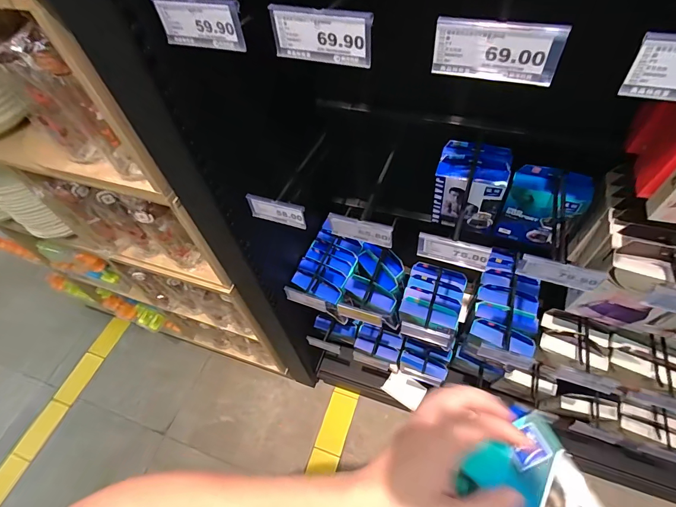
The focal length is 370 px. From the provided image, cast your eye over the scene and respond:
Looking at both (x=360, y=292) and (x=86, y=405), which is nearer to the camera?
(x=360, y=292)

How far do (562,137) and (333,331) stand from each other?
0.74 meters

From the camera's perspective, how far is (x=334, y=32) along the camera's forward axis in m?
0.34

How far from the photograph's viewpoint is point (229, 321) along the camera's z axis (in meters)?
1.10

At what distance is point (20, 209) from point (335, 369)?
96.5 centimetres

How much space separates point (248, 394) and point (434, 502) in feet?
3.94

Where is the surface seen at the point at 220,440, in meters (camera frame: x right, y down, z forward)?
(-0.403, 0.642, 1.310)

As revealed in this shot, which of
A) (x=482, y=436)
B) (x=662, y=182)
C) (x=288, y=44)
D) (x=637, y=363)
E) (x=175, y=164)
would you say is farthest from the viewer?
(x=637, y=363)

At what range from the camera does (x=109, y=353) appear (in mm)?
1431

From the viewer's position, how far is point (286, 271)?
2.909 feet

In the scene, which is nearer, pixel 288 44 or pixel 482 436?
pixel 482 436

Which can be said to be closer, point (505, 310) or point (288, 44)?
point (288, 44)

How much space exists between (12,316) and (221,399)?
908mm

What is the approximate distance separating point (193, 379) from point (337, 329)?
660mm

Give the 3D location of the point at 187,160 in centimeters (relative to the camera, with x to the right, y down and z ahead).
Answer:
(-21.3, -13.1, 53.2)

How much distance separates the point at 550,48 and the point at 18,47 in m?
0.58

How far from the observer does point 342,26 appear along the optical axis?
33.6 cm

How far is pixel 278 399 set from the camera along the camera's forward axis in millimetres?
1349

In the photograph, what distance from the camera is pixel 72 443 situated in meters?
1.25

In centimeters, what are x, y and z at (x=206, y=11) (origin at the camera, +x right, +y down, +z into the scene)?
(-13.0, -24.2, 37.1)

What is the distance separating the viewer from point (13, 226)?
3.316 feet

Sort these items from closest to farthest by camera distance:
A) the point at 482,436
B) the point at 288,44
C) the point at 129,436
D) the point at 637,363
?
the point at 482,436 → the point at 288,44 → the point at 637,363 → the point at 129,436

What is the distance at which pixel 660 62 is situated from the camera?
27.2 cm
